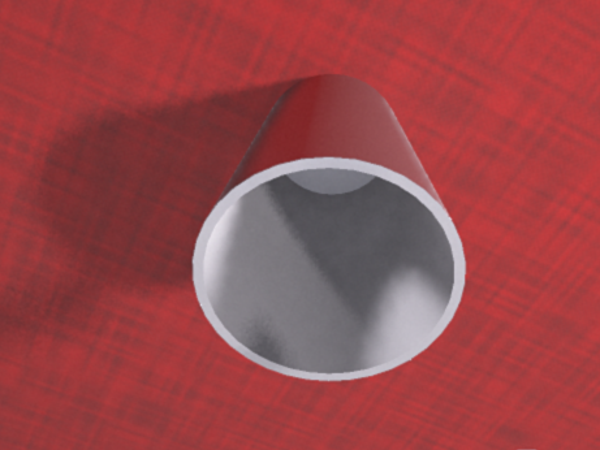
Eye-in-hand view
Need depth of the point at <427, 125> from the camera. [metres] Answer in a sentence.
Answer:
The camera is separated from the point at <427, 125> by 0.276m.
What's the camera's distance to the cup located at <329, 241> in metres? Answer in a sentence.
Answer:
By my estimate, the cup located at <329, 241> is 0.265m from the camera.
Hey, which is nearer the camera, the point at <109, 445> or the point at <371, 133>? Answer in a sentence.
Answer:
Comparing the point at <109, 445> with the point at <371, 133>, the nearer to the camera is the point at <371, 133>.
Of the point at <474, 329> and the point at <147, 20>, is the latter farther from the camera? Write 1 for yes and 0 for no.
Answer:
0
